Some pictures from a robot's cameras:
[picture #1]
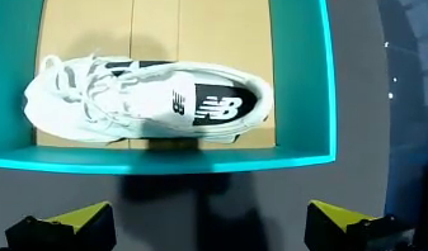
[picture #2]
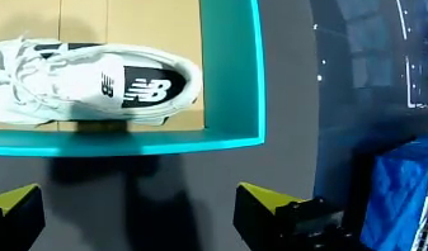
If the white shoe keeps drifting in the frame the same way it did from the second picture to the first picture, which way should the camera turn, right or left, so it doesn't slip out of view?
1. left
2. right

2.

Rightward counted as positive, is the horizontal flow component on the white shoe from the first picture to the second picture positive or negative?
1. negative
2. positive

1.

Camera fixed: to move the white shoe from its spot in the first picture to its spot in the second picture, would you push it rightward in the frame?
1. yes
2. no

2.

